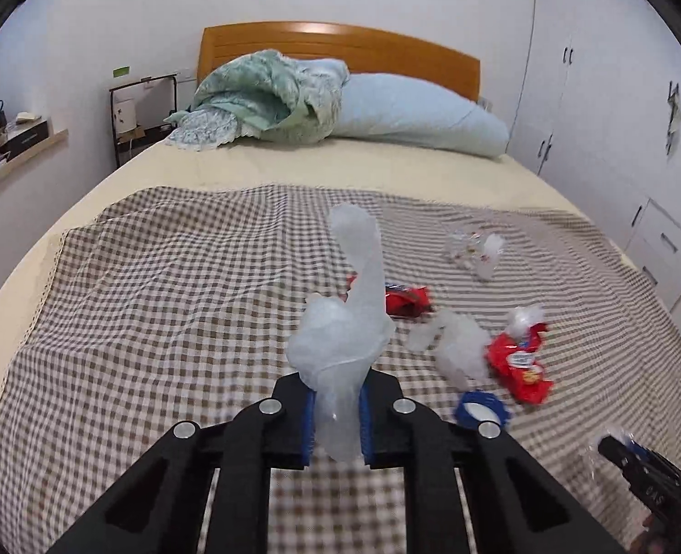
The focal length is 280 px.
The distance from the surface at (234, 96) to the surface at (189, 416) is 0.852 metres.
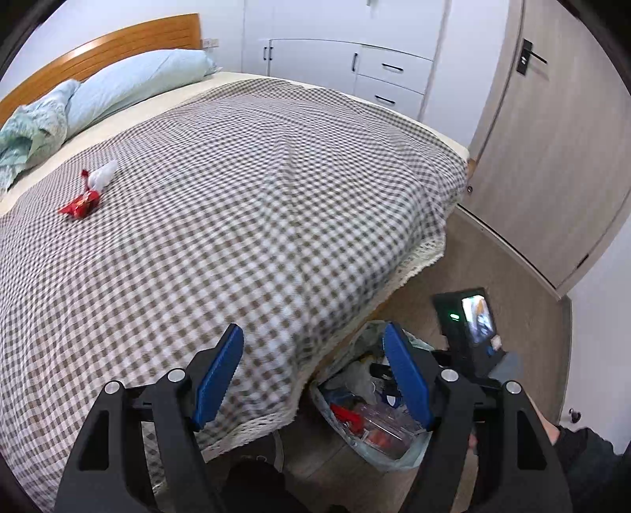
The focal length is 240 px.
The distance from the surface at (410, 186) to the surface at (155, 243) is 0.322 metres.
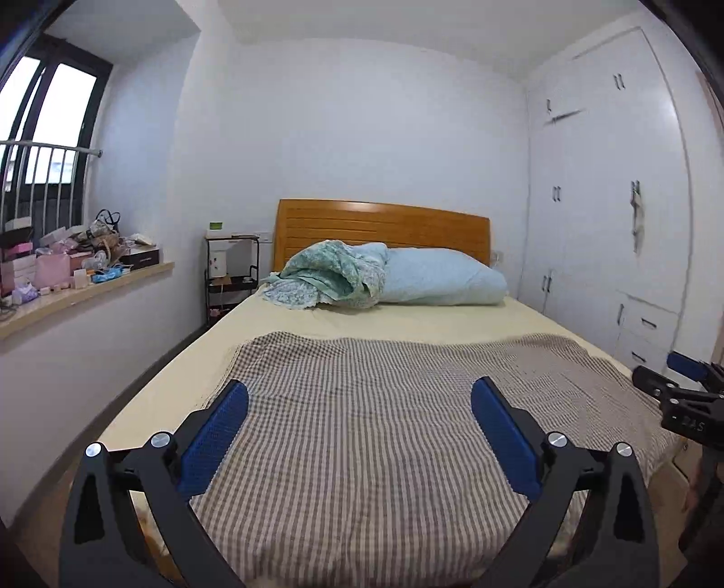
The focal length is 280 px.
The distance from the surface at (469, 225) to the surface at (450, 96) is 1.187 metres.
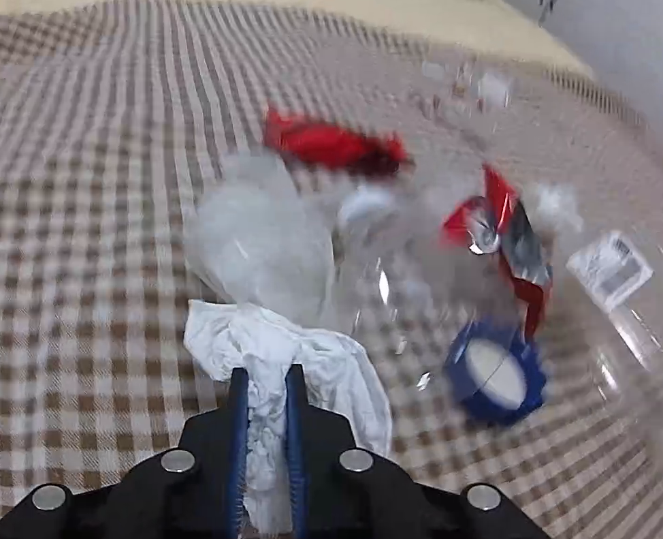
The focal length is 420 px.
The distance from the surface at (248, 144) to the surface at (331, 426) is 0.190 metres.
